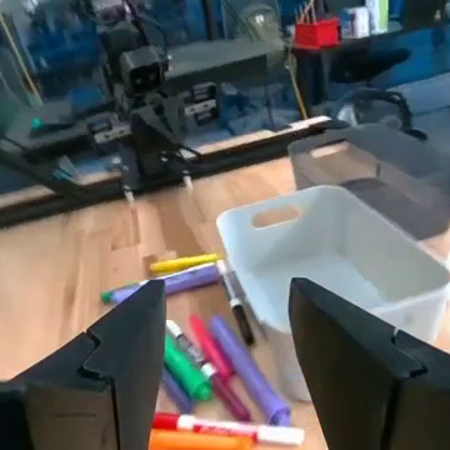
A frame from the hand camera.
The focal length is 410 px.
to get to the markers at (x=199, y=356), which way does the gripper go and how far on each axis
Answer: To get to the markers at (x=199, y=356): 1 centimetre to the left, 17 centimetres down and 19 centimetres forward.
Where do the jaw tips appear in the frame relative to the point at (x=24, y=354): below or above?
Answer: In the frame, the jaw tips are above the point at (x=24, y=354).
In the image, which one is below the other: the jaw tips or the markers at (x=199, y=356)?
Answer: In the image, the markers at (x=199, y=356) is below the jaw tips.
